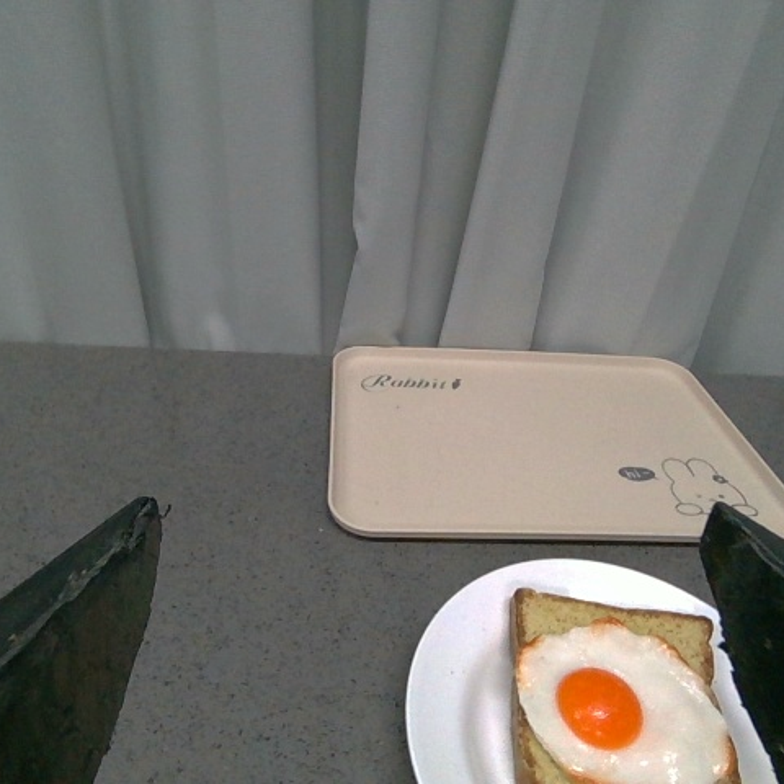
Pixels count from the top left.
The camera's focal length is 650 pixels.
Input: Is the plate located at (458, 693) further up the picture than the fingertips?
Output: no
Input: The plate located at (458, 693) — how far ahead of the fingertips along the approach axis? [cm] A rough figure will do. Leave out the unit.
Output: 15
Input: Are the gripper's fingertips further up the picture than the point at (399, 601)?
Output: yes
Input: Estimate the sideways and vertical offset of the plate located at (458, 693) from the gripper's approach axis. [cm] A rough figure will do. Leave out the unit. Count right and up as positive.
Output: (+4, -25)
